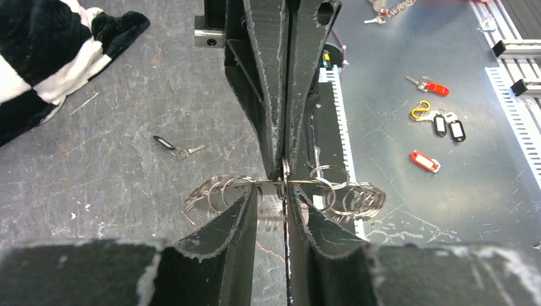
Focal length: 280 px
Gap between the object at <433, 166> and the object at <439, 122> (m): 0.06
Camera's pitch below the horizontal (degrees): 64
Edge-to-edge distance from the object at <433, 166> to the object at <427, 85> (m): 0.15
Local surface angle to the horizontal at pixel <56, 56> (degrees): 79
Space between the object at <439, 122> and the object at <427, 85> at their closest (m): 0.05
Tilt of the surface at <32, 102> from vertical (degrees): 8
